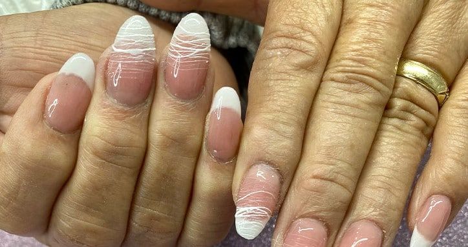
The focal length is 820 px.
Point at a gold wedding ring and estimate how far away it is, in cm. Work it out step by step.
Pixel: (425, 78)
Edges: (399, 61), (448, 94)
Size in pixels = √((448 - 399)² + (94 - 61)²) = 59 px
Actual size ≈ 1.9 cm
Depth = focal length × actual size / size in pixels = 820 × 1.9 / 59 = 26.4 cm
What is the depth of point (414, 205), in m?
0.25
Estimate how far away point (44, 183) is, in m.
0.27
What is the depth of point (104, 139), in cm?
26.1
